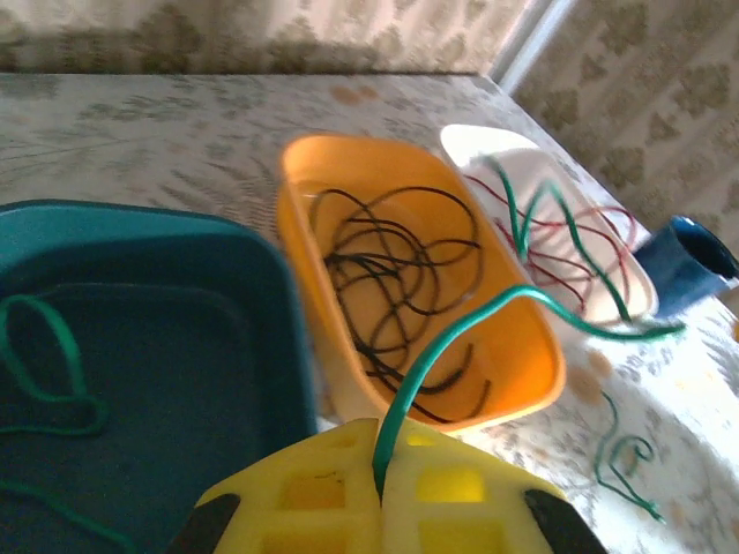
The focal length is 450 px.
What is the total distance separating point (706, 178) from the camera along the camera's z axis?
0.617 m

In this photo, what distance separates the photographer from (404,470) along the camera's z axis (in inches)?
2.74

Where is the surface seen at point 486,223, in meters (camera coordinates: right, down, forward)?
(0.092, -0.044, 0.367)

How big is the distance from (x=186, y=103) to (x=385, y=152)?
19.4cm

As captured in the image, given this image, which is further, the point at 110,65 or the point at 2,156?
the point at 110,65

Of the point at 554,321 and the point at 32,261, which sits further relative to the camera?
the point at 554,321

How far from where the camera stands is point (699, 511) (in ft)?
1.178

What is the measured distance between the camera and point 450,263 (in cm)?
39.2

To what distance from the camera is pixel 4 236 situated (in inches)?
8.52

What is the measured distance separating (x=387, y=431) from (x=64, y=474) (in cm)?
20.9

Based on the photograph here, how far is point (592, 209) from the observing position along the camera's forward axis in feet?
1.502

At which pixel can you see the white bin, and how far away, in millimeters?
(479,139), 481 millimeters

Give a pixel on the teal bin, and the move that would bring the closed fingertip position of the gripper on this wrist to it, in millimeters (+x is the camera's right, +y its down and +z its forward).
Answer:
(173, 225), offset (-115, -64, 160)

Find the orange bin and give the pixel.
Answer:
(303,173)

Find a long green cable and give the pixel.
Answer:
(462, 329)

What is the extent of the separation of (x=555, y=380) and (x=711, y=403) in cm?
28.4

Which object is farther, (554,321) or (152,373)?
(554,321)

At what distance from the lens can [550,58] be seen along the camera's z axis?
73.0cm

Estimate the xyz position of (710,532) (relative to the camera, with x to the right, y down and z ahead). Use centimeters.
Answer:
(26.5, 20.0, 35.1)

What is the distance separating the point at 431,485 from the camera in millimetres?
72

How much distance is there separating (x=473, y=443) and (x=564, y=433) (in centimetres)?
8.9
